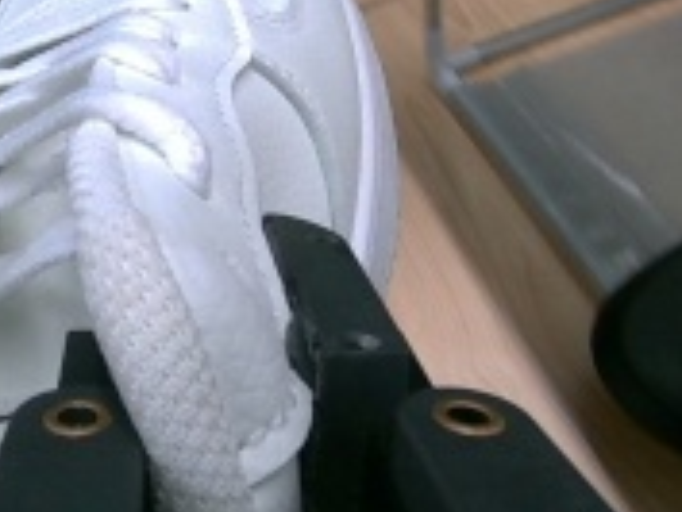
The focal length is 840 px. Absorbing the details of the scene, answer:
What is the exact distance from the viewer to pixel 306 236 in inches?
4.38

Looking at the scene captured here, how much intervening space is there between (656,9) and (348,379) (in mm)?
454

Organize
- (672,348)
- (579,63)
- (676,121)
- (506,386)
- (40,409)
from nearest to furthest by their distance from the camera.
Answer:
(40,409) < (672,348) < (506,386) < (676,121) < (579,63)

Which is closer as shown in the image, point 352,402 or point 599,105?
point 352,402

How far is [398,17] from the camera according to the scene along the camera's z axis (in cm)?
51.4

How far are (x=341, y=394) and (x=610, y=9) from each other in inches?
17.74

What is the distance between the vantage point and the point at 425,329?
38.1 centimetres

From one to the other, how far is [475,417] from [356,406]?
0.01 meters

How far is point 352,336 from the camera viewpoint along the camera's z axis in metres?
0.08

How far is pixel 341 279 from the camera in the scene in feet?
0.32

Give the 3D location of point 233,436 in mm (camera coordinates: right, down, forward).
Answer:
(-10, 16, 74)

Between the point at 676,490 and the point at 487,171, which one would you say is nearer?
the point at 676,490

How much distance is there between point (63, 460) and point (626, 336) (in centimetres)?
29.0

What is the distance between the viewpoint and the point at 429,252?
0.41 m

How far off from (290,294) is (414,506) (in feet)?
0.10

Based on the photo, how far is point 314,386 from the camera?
8.2cm

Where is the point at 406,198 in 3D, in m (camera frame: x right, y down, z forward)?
(0.030, -0.029, 0.428)

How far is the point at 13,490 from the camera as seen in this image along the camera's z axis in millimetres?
60

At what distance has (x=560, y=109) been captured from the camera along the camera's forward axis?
445 mm

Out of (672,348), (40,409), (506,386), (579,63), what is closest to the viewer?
(40,409)

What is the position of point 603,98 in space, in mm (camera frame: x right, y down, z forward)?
(124, -78, 446)

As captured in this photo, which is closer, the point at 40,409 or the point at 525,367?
the point at 40,409

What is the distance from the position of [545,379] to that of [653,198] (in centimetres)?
10.2
